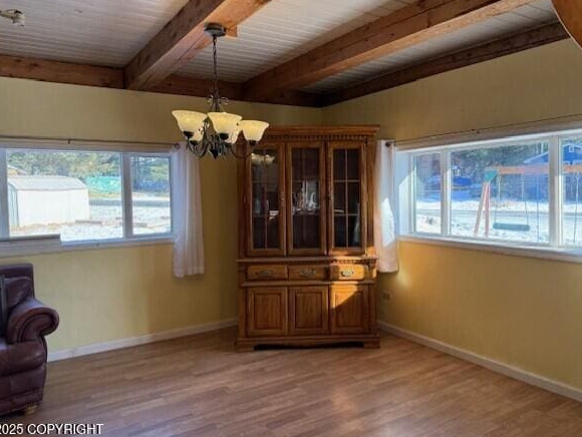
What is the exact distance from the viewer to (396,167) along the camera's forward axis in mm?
4244

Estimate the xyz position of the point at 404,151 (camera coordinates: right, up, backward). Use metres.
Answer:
(1.09, 0.64, -4.15)

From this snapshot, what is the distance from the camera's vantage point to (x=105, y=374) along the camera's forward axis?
3.54 m

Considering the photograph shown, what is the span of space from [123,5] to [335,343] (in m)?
3.15

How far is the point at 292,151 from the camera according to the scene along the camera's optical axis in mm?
4048

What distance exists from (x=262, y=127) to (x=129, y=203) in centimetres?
198

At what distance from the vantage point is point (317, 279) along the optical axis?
13.2 ft

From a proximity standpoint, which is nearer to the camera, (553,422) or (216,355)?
(553,422)

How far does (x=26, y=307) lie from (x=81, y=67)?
83.1 inches

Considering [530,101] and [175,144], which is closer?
[530,101]

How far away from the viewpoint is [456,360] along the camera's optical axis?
3.66m

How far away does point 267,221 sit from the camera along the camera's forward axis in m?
4.10

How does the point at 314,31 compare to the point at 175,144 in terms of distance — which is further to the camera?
the point at 175,144

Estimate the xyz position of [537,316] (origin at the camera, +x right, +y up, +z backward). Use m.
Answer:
(1.78, -0.71, -3.14)

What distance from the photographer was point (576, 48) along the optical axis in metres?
2.86

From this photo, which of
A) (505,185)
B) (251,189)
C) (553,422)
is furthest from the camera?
(251,189)

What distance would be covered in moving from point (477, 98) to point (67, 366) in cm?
402

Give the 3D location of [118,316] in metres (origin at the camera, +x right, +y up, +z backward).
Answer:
(-1.61, -0.92, -4.14)

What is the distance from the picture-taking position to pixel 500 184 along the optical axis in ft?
11.4

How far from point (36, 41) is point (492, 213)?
380 centimetres

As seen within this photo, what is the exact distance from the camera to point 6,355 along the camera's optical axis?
9.26ft

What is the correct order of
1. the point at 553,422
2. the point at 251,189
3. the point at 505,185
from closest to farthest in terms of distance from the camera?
the point at 553,422
the point at 505,185
the point at 251,189

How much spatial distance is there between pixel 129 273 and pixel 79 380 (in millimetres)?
1054
